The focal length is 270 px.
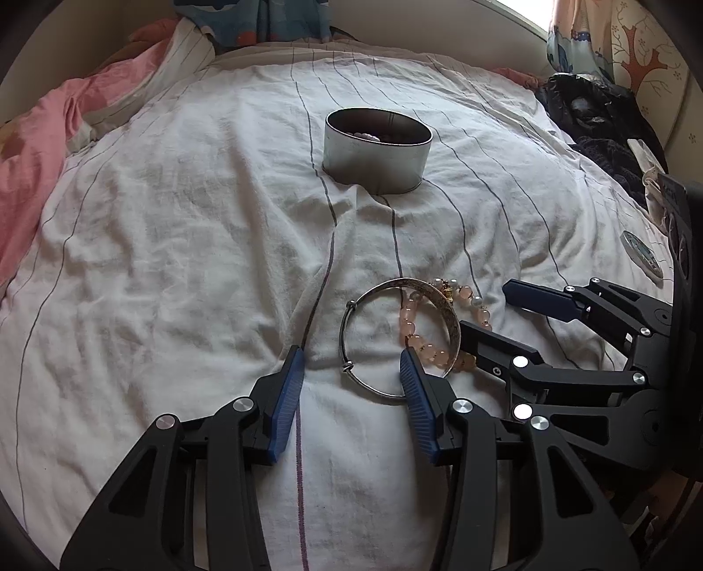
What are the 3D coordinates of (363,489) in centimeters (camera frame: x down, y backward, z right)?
(7.2, -7.7, 0.5)

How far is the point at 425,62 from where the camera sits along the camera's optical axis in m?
0.61

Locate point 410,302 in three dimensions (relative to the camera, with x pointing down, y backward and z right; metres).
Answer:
(0.009, -0.147, 0.034)

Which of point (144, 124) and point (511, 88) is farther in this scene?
point (511, 88)

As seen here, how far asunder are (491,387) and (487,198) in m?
0.17

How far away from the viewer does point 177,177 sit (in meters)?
0.17

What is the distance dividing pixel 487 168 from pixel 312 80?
1.338ft

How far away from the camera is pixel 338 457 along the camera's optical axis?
0.280ft

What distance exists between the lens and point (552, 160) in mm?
338

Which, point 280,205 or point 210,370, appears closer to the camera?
point 210,370

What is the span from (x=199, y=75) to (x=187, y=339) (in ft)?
2.29

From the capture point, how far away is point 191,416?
0.09m

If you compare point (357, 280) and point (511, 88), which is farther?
point (511, 88)

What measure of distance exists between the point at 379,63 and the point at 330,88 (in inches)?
11.78

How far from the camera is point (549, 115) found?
1.821 ft

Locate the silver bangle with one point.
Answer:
(398,338)

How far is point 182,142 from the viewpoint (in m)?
0.20

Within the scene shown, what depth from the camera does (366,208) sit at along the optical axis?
0.18 meters
